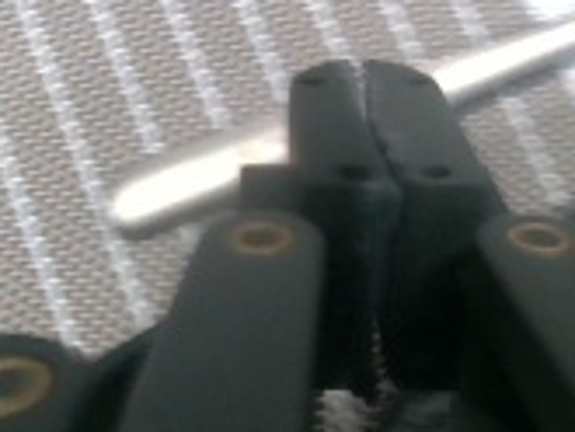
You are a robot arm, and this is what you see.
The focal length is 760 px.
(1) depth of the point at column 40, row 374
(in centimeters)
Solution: 6.5 cm
